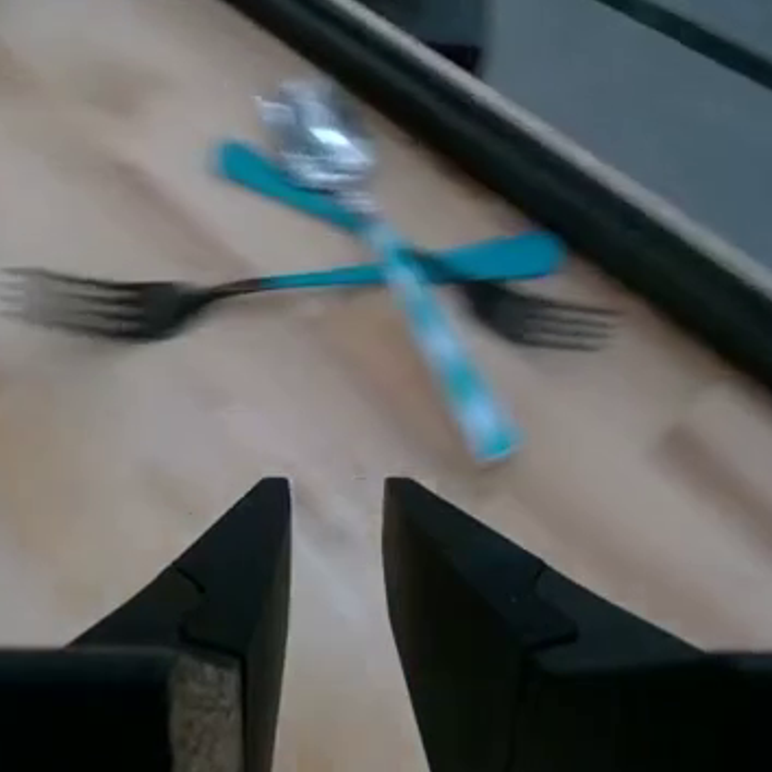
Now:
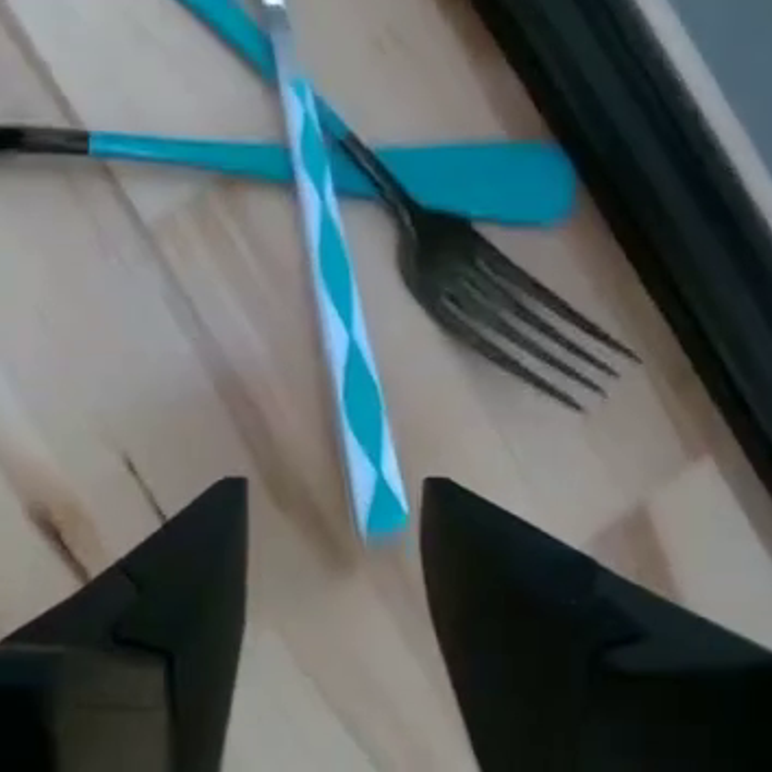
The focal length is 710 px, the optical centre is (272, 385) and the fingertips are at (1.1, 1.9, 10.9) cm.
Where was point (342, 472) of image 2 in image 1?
[454, 428]
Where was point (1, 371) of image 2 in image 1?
[241, 413]
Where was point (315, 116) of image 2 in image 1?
[391, 247]
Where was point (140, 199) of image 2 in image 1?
[299, 309]
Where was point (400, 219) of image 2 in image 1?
[458, 288]
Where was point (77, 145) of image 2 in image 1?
[255, 287]
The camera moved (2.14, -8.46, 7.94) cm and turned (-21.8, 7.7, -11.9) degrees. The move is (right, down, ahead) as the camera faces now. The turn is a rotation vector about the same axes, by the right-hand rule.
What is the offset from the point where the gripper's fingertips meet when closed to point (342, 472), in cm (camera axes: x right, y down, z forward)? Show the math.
Same point in image 1: (454, 428)
Lens distortion: small
Corrected for the turn = (454, 428) rotated by (21.8, -7.7, 11.9) degrees = (376, 182)
Parallax in y = 182 - 472 = -290 px
Pixels from centre = 182 - 385 = -203 px
Depth = (focal length * move down - pixels from centre * move ahead) / parallax = (710 * (-8.46) - (-203) * 7.94) / (-290) = (-6006.6 - (-1611.82)) / (-290) = -4394.78 / (-290) = 15.2 cm
Right of the camera = (x - centre x) * depth / focal length = (342 - 272) * 15.2 / 710 = 1.5 cm
Down from the camera = (y - centre y) * depth / focal length = (472 - 385) * 15.2 / 710 = 1.9 cm
From the fingertips = (right, down, depth) - fingertips = (1.5, 1.9, 15.2) - (1.1, 1.9, 10.9) = (0.4, 0.0, 4.3) cm
If I closed now, would that point be between the fingertips? no
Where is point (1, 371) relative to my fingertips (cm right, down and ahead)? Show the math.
Same point in image 1: (241, 413)
Lens distortion: small
Corrected for the turn = (241, 413) rotated by (21.8, -7.7, 11.9) degrees = (163, 114)
Parallax in y = 114 - 371 = -257 px
Pixels from centre = 114 - 385 = -271 px
Depth = (focal length * move down - pixels from centre * move ahead) / parallax = (710 * (-8.46) - (-271) * 7.94) / (-257) = (-6006.6 - (-2151.74)) / (-257) = -3854.86 / (-257) = 15.0 cm
Right of the camera = (x - centre x) * depth / focal length = (1 - 272) * 15.0 / 710 = -5.7 cm
Down from the camera = (y - centre y) * depth / focal length = (371 - 385) * 15.0 / 710 = -0.3 cm
From the fingertips = (right, down, depth) - fingertips = (-5.7, -0.3, 15.0) - (1.1, 1.9, 10.9) = (-6.8, -2.2, 4.1) cm
If I closed now, would that point be between the fingertips? no
